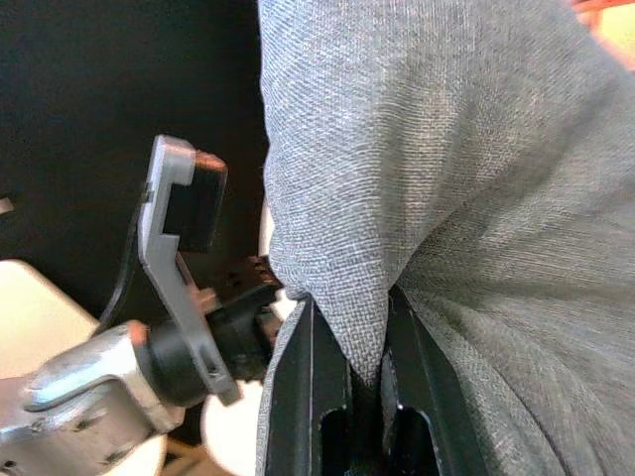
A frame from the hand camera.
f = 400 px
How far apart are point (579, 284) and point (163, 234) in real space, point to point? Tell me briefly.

Around 0.154 m, point to point.

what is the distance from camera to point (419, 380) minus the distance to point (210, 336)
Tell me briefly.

Around -0.119 m, I think.

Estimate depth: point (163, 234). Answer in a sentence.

Its depth is about 0.165 m.

